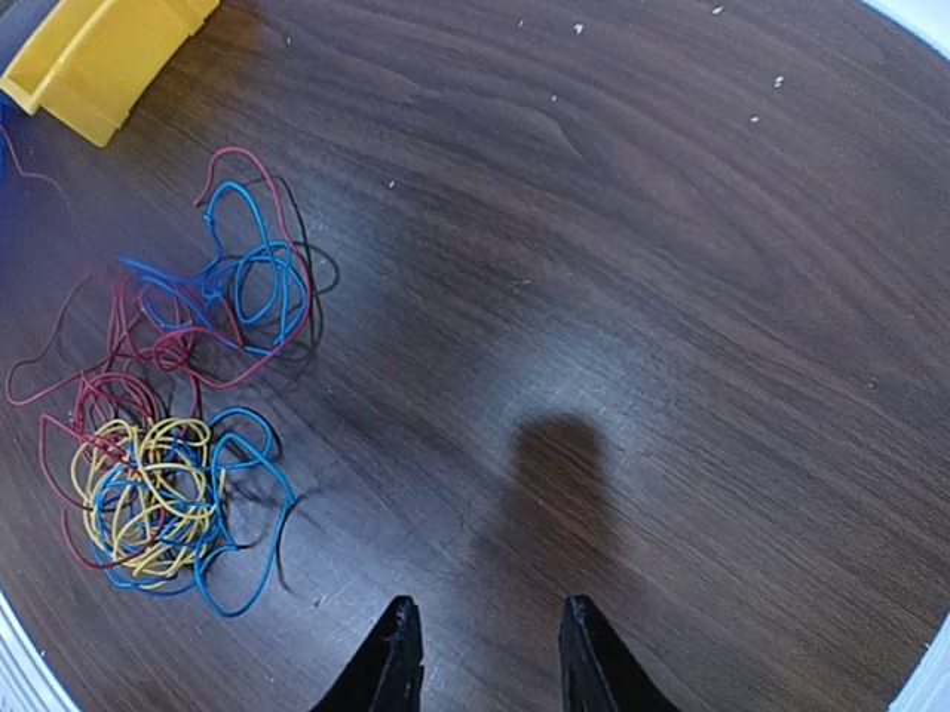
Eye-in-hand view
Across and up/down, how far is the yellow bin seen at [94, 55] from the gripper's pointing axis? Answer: 26.2 centimetres left / 17.9 centimetres up
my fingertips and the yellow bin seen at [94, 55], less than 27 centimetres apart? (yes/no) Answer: No
